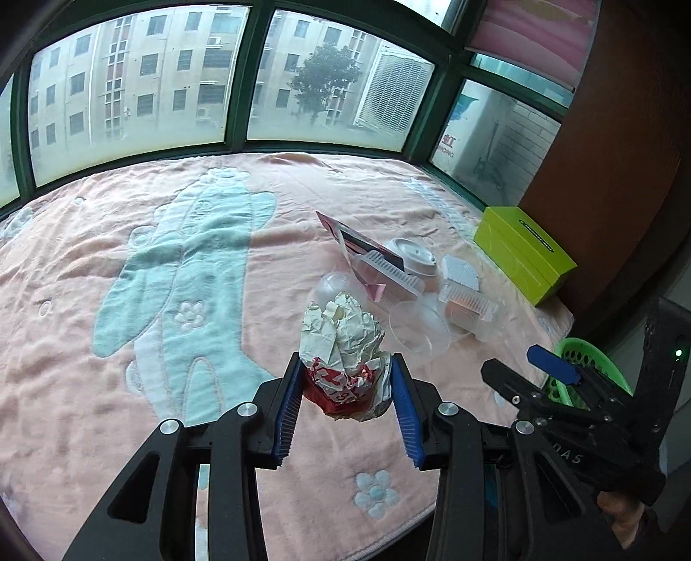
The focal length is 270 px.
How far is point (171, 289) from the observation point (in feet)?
0.822

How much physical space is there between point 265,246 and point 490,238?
0.435 m

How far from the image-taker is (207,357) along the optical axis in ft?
0.701

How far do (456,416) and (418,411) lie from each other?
0.041 feet

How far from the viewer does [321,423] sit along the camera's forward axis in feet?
0.659

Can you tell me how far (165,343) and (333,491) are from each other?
0.648ft

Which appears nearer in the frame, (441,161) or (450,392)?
(450,392)

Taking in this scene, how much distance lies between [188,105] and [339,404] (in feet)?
2.234

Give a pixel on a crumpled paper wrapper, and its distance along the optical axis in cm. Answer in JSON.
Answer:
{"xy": [343, 358], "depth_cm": 10.8}

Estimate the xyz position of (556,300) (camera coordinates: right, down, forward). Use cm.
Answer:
(47.4, 1.4, 45.5)

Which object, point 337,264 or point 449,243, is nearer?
point 337,264

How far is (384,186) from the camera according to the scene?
595 mm

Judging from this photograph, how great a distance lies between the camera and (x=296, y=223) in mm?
387

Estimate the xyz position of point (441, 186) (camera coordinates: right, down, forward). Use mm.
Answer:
(299, -334, 741)

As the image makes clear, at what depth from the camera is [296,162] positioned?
0.569 m

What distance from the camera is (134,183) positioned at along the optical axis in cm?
36.6

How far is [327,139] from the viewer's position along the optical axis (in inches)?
27.35
